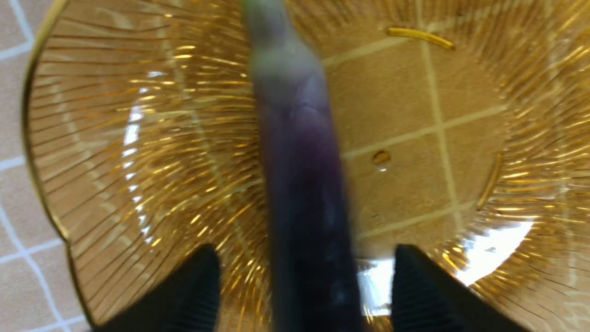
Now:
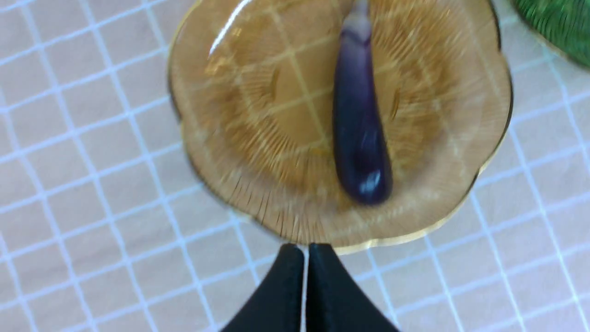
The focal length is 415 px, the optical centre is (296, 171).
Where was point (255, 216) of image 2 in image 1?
out of view
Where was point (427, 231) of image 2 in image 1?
out of view
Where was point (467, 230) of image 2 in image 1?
out of view
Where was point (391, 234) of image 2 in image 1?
out of view
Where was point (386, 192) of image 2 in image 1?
out of view
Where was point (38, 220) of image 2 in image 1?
out of view
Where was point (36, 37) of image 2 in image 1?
out of view
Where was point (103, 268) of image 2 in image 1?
out of view
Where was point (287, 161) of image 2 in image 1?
hidden
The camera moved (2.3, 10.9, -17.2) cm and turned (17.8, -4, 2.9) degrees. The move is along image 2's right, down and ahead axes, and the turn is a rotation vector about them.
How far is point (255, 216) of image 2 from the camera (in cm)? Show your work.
Match in image 1: out of view, so can't triangulate
Estimated depth ≈ 31.5 cm
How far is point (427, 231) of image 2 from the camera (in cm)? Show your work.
Match in image 1: out of view, so can't triangulate
Estimated depth ≈ 33.1 cm
